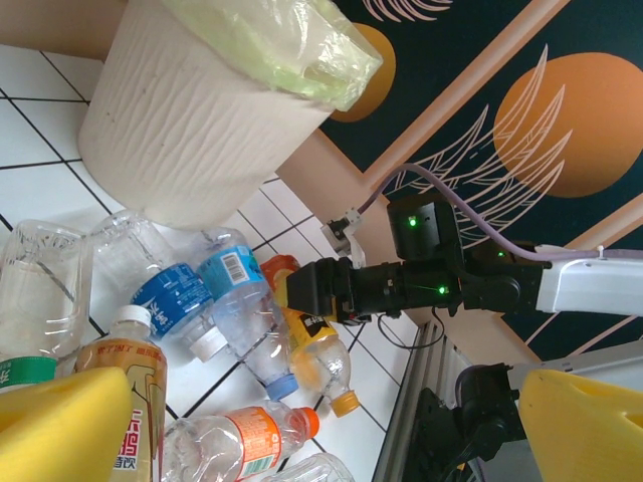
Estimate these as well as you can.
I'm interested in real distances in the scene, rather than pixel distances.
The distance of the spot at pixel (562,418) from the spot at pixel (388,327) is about 62.5 cm.
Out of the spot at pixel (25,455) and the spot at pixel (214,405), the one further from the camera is the spot at pixel (214,405).
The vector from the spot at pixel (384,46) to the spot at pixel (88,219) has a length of 57.7 cm.
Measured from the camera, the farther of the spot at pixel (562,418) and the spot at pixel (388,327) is the spot at pixel (388,327).
